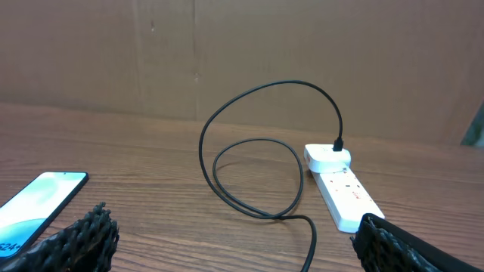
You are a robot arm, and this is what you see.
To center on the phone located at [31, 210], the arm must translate left.
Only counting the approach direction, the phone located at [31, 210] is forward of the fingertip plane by 178mm.
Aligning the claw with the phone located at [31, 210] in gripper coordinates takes 278mm to the left and 154mm down.
